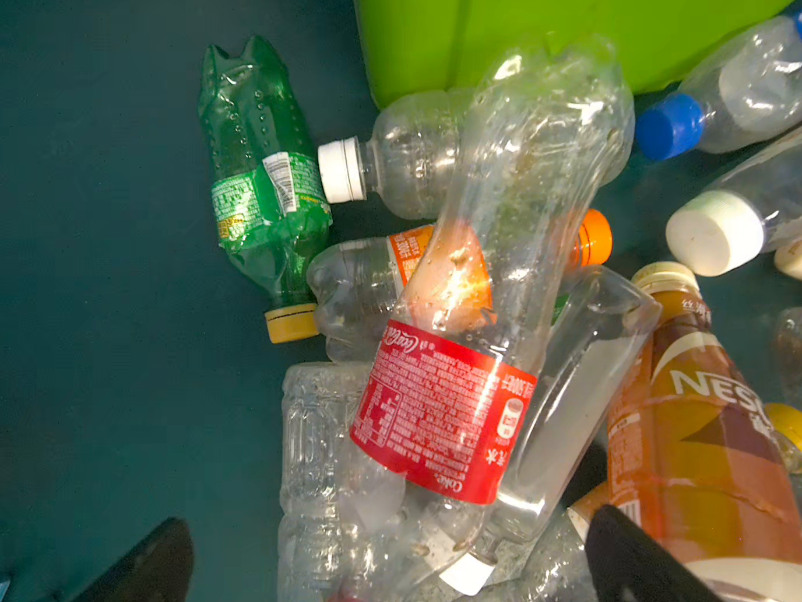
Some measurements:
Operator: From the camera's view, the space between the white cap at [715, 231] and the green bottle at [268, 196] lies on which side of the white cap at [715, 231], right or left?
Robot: left
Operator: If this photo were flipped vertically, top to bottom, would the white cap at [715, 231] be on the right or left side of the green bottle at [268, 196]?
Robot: right
